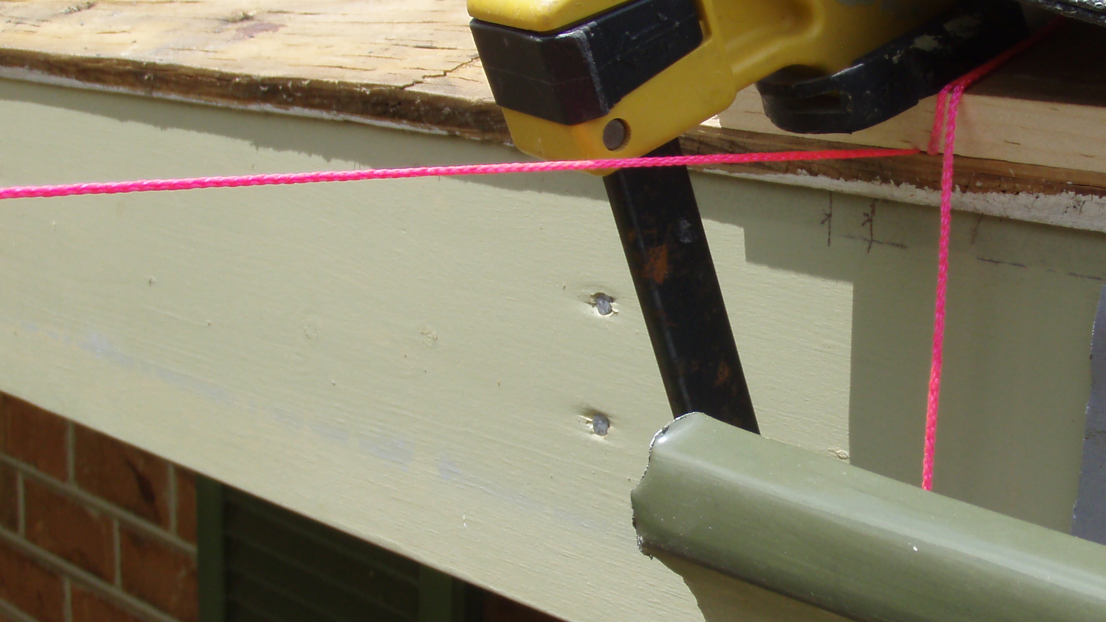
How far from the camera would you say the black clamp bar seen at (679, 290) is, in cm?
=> That's 69 cm.
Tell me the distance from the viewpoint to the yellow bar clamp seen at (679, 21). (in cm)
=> The camera is 64 cm from the yellow bar clamp seen at (679, 21).
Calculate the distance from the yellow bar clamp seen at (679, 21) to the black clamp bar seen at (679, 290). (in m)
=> It's about 0.10 m.
